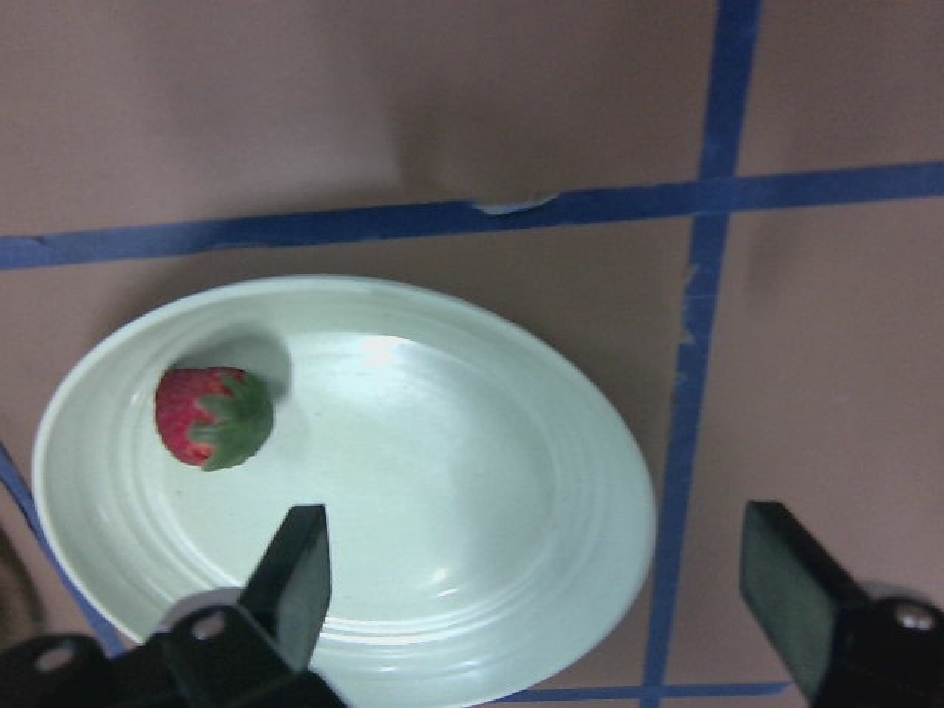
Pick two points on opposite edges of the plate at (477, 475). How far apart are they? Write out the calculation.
Physical span ≈ 18.8 cm
Opposite edges: (54, 395), (644, 574)
Span in the image = √((644 − 54)² + (574 − 395)²) = 617 px
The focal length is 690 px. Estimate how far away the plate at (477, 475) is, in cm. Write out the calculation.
Depth = focal length × physical span / span in the image = 690 × 18.8 / 617 = 21.0 cm
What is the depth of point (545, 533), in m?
0.245
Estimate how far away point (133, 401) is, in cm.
20.9
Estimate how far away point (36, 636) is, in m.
0.299
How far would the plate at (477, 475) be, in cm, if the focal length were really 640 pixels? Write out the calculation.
Depth = focal length × physical span / span in the image = 640 × 18.8 / 617 = 19.5 cm
